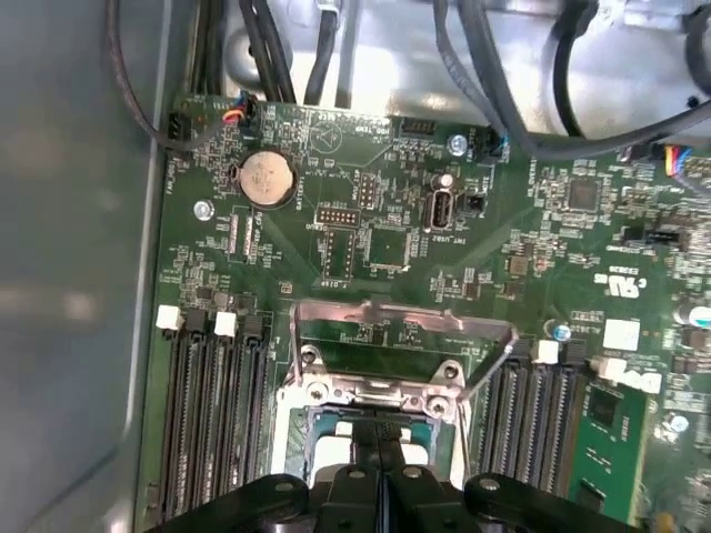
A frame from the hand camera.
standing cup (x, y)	no standing cup visible
the green motherboard at (378, 239) distance from viewpoint (centimeters)	17
